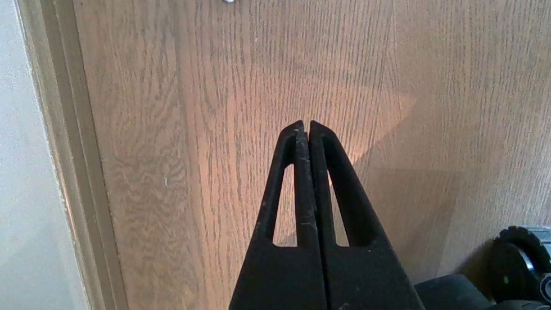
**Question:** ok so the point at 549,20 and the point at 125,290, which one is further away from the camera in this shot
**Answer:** the point at 125,290

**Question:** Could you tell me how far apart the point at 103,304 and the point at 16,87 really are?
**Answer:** 33.9cm

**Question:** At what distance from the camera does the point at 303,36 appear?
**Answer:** 43.3cm

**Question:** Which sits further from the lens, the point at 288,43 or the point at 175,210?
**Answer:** the point at 175,210

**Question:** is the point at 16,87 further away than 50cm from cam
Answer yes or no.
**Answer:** no

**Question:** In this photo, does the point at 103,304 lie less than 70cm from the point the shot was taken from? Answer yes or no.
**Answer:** yes

